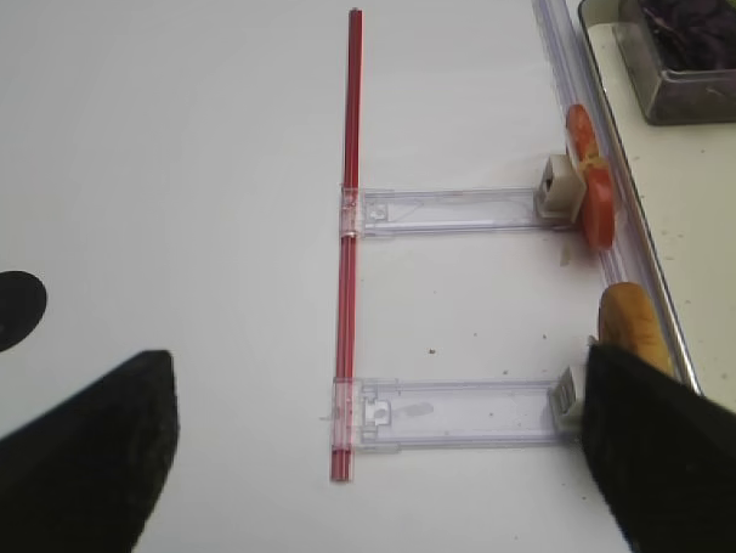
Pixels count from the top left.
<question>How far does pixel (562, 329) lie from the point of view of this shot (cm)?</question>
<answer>Approximately 34.5 cm</answer>
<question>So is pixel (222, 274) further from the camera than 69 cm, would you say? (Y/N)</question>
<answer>N</answer>
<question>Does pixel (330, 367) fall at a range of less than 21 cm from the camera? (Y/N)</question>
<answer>N</answer>
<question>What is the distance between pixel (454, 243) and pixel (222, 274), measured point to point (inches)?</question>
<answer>Approximately 5.8 in</answer>
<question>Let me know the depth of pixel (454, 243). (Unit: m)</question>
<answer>Approximately 0.380 m</answer>
